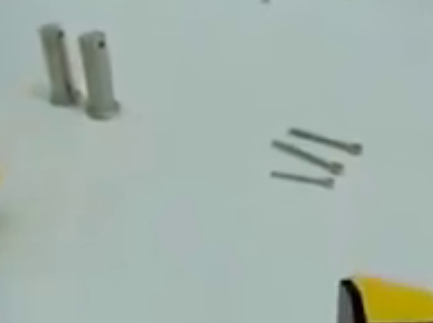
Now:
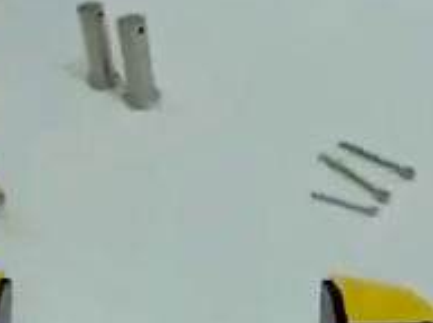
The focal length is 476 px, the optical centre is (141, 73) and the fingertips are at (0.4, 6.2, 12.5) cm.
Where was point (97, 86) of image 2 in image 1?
[60, 103]
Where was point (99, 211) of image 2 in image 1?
[79, 209]
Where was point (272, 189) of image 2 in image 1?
[234, 174]
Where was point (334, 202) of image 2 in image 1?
[292, 177]
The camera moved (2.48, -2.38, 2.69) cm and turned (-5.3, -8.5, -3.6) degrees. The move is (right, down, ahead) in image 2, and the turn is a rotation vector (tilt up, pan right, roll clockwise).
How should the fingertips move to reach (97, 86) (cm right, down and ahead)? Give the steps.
In image 1: (60, 103)
Lens distortion: small
Corrected for the turn = (60, 103) rotated by (5.3, 8.5, 3.6) degrees = (131, 56)
Parallax in x = 131 - 97 = 34 px
Pixels from centre = 131 - 141 = -10 px
Depth = (focal length * move right - pixels from centre * move ahead) / parallax = (476 * 2.48 - (-10) * 2.69) / 34 = (1180.48 - (-26.9)) / 34 = 1207.38 / 34 = 35.5 cm
Right of the camera = (x - centre x) * depth / focal length = (97 - 141) * 35.5 / 476 = -3.3 cm
Down from the camera = (y - centre y) * depth / focal length = (86 - 73) * 35.5 / 476 = 1.0 cm
From the fingertips = (right, down, depth) - fingertips = (-3.3, 1.0, 35.5) - (0.4, 6.2, 12.5) = (-3.7, -5.2, 23.0) cm
Would closing now pinch that exact spot? no
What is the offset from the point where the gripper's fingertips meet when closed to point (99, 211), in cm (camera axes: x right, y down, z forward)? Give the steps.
In image 1: (79, 209)
Lens distortion: small
Corrected for the turn = (79, 209) rotated by (5.3, 8.5, 3.6) degrees = (144, 160)
Parallax in y = 160 - 211 = -51 px
Pixels from centre = 160 - 73 = 87 px
Depth = (focal length * move down - pixels from centre * move ahead) / parallax = (476 * (-2.38) - 87 * 2.69) / (-51) = (-1132.88 - 234.03) / (-51) = -1366.91 / (-51) = 26.8 cm
Right of the camera ~ -2.4 cm
Down from the camera ~ 8.1 cm
From the fingertips = (right, down, depth) - fingertips = (-2.4, 8.1, 26.8) - (0.4, 6.2, 12.5) = (-2.8, 1.9, 14.3) cm
Would closing now pinch that exact spot? no
